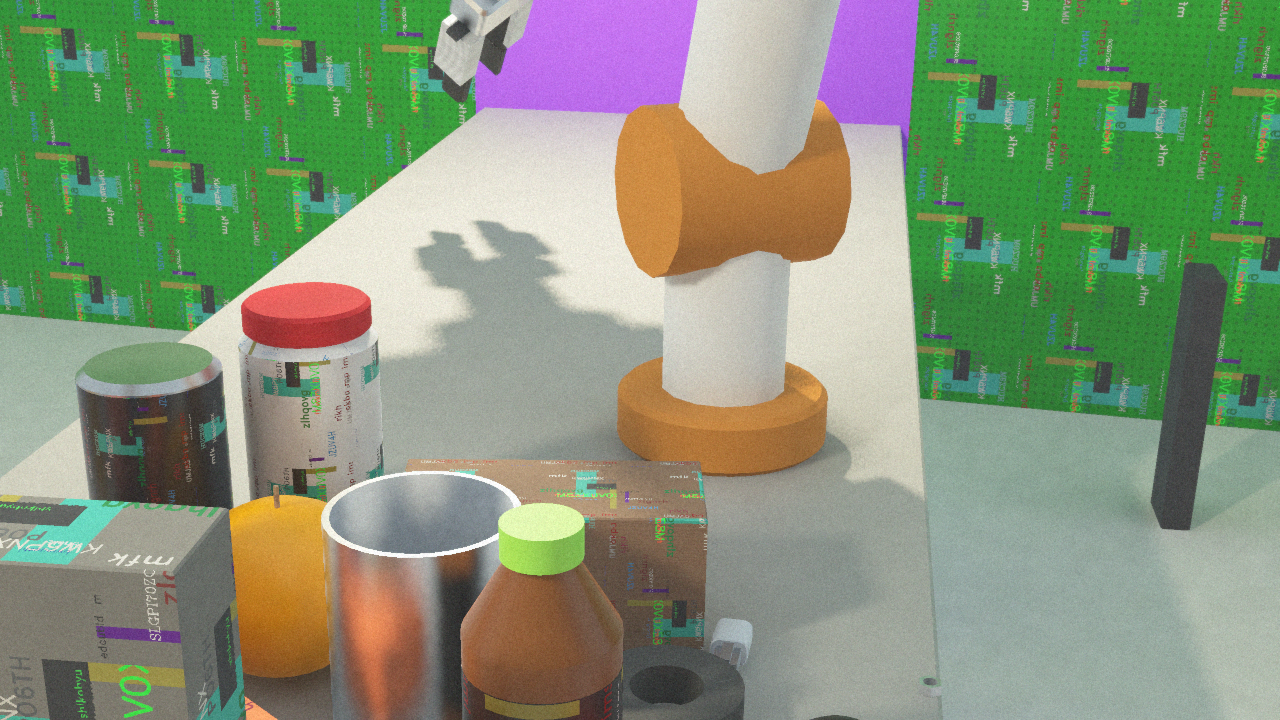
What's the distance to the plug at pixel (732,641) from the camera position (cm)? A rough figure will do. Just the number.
70
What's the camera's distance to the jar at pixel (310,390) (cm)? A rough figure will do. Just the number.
72
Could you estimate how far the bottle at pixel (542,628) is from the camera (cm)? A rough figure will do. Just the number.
52
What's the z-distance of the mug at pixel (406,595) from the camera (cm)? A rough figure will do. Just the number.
58
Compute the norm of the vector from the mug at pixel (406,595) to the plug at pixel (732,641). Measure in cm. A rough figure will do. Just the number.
18
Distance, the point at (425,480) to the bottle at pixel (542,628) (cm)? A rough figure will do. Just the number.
15
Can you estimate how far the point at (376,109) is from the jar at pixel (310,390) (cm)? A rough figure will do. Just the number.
258
